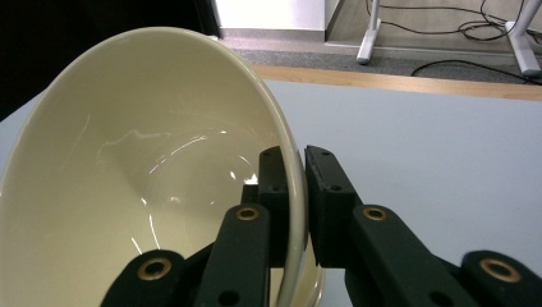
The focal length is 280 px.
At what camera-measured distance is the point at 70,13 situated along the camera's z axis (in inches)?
47.61

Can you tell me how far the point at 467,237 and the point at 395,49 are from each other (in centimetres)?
169.0

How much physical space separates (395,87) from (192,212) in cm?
34.7

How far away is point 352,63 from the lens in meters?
1.631

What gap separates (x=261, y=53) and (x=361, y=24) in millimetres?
701

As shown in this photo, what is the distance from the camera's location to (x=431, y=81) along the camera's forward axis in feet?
1.347

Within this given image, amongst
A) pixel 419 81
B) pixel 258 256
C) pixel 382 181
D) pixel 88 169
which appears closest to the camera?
pixel 258 256

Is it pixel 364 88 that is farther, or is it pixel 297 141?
pixel 364 88

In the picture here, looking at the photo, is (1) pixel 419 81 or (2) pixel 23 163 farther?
(1) pixel 419 81

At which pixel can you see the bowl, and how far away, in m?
[146, 173], 0.186 m

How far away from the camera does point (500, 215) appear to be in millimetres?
243

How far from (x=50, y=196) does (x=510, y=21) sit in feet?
7.736

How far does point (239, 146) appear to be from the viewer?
0.573ft

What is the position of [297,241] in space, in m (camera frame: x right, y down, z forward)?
(0.007, 0.024, 0.076)

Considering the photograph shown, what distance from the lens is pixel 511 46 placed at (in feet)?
5.027

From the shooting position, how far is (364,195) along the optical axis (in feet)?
0.898

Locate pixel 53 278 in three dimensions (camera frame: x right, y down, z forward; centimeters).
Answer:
(-11.5, 6.6, 14.6)

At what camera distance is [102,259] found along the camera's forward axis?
16.7cm
